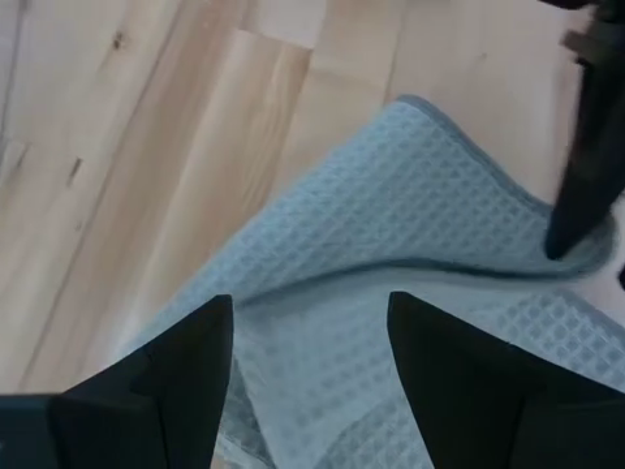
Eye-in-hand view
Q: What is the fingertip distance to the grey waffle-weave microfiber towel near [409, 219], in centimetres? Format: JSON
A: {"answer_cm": 10.5}
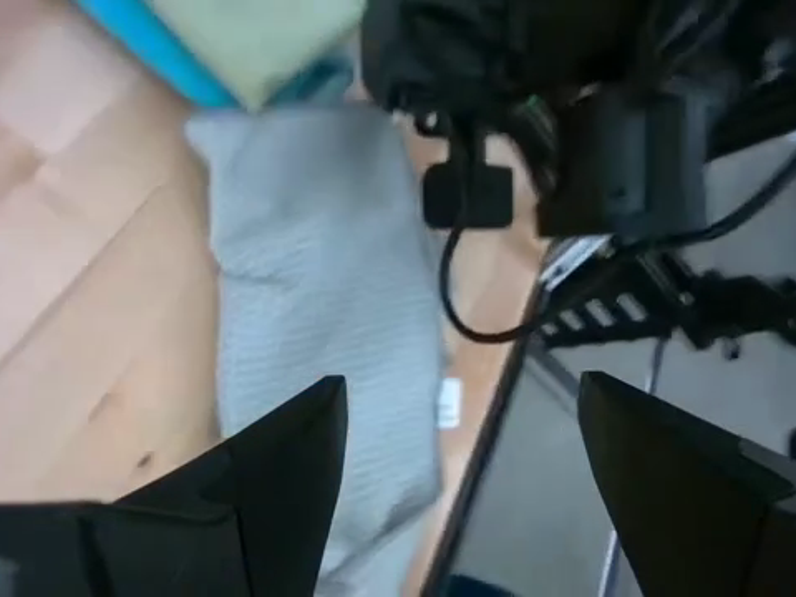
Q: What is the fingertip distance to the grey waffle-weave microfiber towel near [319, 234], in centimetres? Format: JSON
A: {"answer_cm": 24.3}
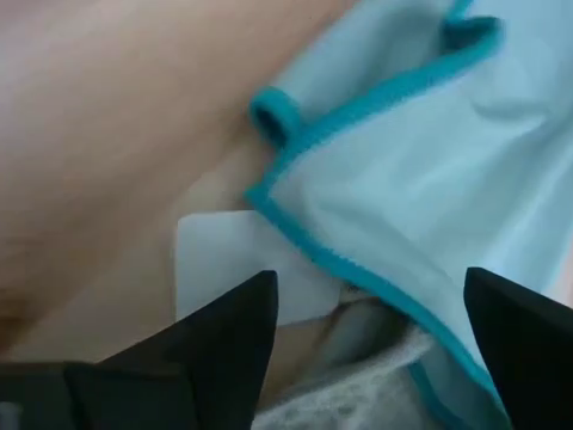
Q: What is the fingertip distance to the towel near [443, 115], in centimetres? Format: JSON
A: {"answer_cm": 8.1}
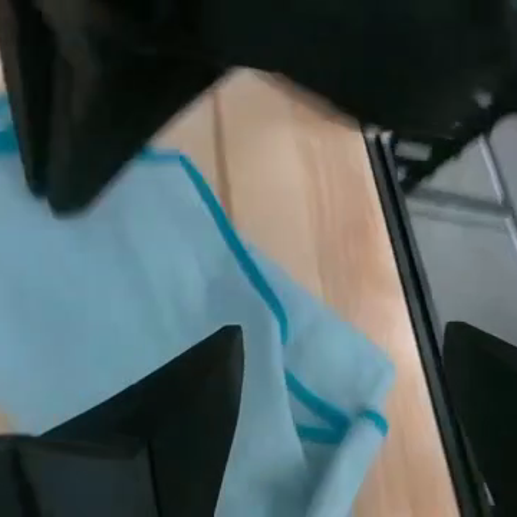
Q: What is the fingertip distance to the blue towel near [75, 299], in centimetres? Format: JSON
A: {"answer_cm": 11.7}
